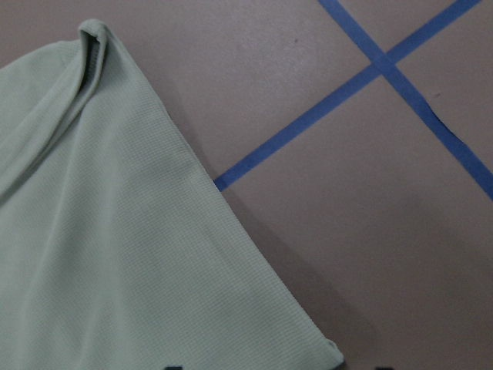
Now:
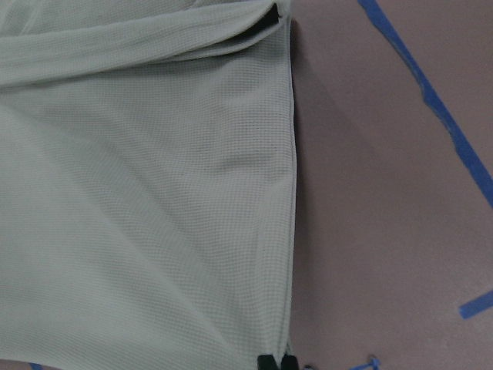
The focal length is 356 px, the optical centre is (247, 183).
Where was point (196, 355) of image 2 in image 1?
out of view
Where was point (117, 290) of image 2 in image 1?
out of view
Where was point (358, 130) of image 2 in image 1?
out of view
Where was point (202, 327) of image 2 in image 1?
out of view
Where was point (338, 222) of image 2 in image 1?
out of view
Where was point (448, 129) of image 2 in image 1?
out of view
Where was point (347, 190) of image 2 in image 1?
out of view
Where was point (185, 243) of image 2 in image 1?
out of view
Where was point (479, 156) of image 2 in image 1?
out of view
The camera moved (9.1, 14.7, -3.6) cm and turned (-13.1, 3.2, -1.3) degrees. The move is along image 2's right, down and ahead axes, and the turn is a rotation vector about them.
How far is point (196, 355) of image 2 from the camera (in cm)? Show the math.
Same point in image 1: out of view, so can't triangulate
Depth by eye ≈ 21.4 cm
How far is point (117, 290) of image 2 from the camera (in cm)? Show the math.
Same point in image 1: out of view, so can't triangulate
Depth by eye ≈ 26.3 cm
